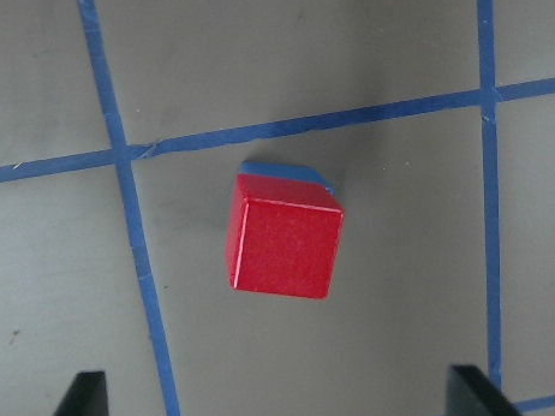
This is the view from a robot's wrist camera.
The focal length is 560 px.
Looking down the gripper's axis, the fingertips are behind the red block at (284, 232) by 4 in.
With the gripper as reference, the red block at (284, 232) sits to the right.
